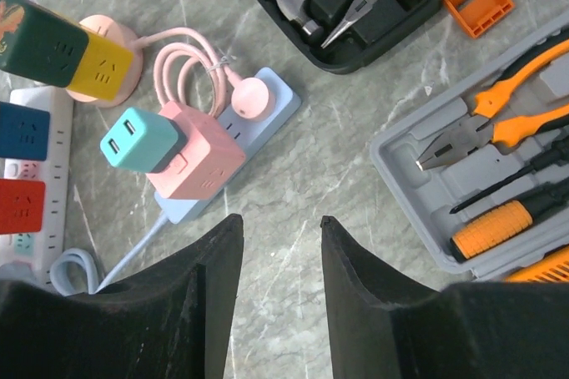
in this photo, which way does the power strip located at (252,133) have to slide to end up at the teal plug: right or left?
left
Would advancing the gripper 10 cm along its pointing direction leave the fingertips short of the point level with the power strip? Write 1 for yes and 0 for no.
1
